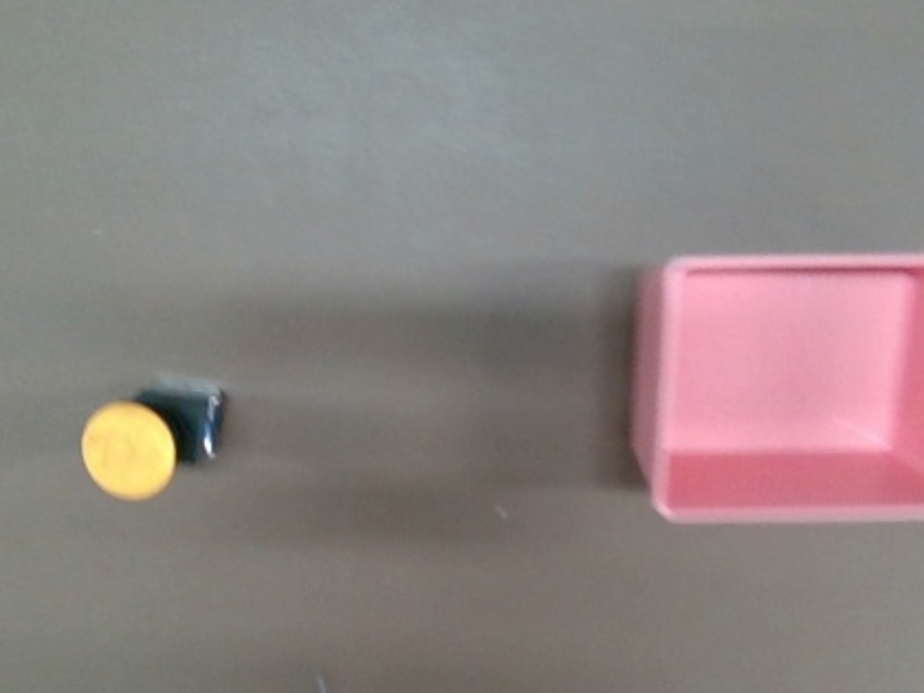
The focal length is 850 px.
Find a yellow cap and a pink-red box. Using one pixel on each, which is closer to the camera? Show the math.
Yellow cap: at (128, 443), depth ~ 34.3 cm
Pink-red box: at (817, 388), depth ~ 41.6 cm
Compare the depths: 34.3 < 41.6
Answer: yellow cap
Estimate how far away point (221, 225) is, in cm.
39.8
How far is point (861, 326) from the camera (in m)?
0.41
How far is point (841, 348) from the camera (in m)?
0.41
